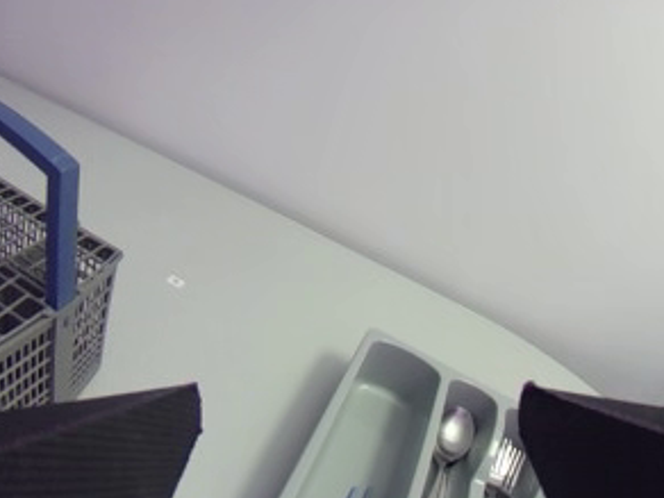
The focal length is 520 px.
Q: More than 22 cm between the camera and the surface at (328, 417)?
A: Yep.
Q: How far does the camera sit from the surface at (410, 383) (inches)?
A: 19.5 in.
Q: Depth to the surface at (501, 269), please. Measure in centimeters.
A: 73.5 cm.
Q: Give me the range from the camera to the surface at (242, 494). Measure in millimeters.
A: 351 mm.
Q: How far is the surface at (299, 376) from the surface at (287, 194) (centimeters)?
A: 35.6 cm.
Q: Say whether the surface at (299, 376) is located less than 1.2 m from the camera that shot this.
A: Yep.
